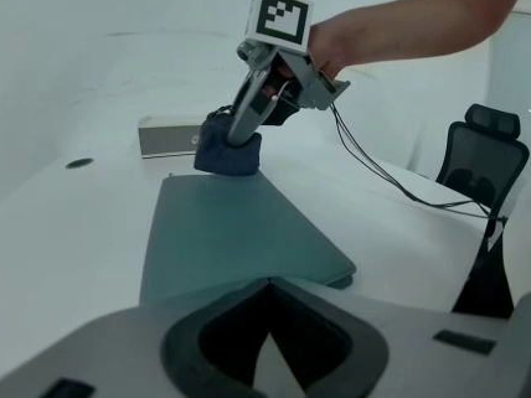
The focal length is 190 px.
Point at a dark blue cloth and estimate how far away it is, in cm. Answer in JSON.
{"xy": [217, 158], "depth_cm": 22.9}
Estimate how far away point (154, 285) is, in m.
0.115
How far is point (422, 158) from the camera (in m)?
1.251
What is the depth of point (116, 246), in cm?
14.0
